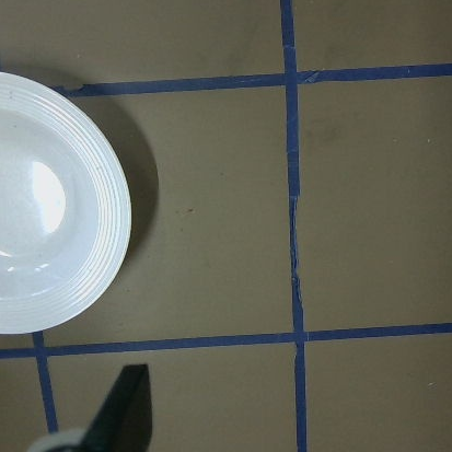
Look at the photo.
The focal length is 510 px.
How far from the tips of my gripper is the plate seen at 22,199?
0.362 m

